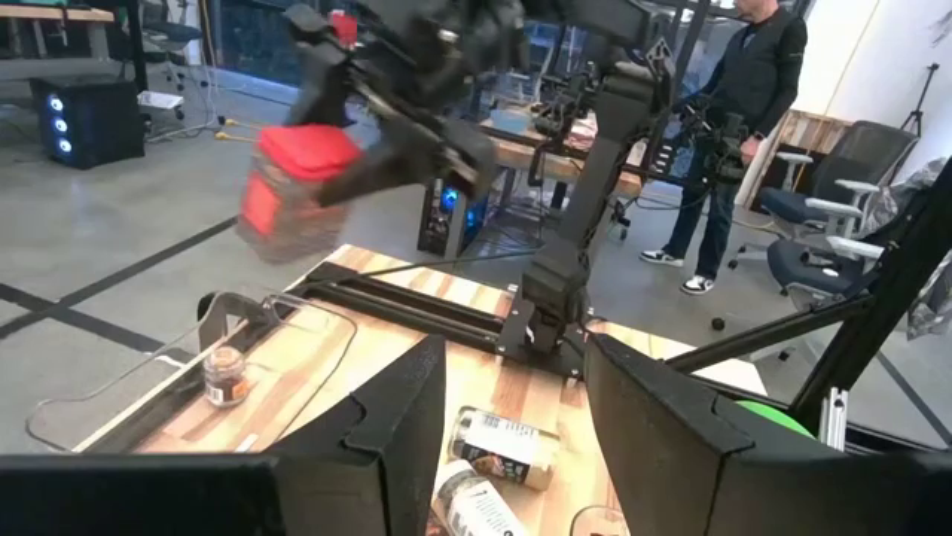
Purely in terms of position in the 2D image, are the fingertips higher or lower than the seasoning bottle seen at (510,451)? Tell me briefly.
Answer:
The fingertips are higher in the 2D image.
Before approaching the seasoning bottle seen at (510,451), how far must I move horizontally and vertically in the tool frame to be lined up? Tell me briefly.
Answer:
Move 2.2 centimeters right and 28.8 centimeters down.
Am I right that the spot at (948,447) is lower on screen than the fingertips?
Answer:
Yes.
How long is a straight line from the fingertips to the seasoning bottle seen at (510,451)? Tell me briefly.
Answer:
About 42.1 centimeters.
